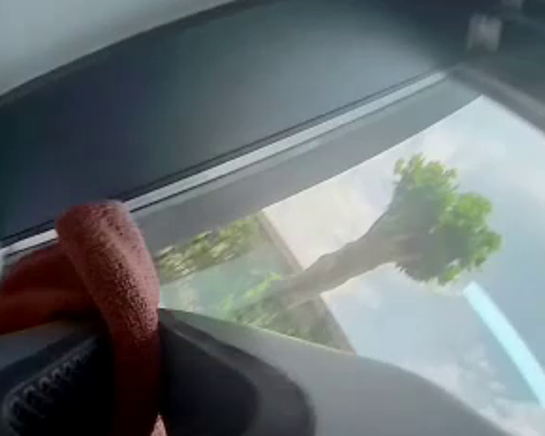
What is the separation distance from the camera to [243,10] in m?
0.190

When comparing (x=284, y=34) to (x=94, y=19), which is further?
(x=284, y=34)

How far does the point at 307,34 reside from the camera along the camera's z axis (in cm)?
22.6

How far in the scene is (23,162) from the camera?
156 millimetres

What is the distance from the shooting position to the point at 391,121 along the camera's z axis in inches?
13.55

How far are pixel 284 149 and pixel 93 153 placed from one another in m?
0.180

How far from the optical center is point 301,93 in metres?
0.256

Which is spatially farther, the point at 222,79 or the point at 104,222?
the point at 222,79

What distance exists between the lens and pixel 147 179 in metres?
0.226

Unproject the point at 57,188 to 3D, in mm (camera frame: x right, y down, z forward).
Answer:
(-171, -19, 185)

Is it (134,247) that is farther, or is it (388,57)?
(388,57)

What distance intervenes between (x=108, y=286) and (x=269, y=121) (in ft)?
0.698

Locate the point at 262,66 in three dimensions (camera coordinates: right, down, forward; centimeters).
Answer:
(-0.1, -12.2, 22.1)

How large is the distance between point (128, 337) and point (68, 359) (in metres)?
0.023

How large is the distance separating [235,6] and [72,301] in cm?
23.3

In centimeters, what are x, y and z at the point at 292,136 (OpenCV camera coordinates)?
(2.1, -7.7, 28.1)

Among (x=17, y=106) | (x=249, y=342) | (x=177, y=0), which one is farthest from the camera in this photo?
(x=177, y=0)

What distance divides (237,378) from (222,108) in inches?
8.01

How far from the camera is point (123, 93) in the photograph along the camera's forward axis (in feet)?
0.569

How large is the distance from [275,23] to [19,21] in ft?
0.666

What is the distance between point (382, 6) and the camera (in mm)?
249

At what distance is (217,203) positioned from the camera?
0.911 ft

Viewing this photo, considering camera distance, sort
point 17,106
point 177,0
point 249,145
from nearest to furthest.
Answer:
1. point 17,106
2. point 177,0
3. point 249,145
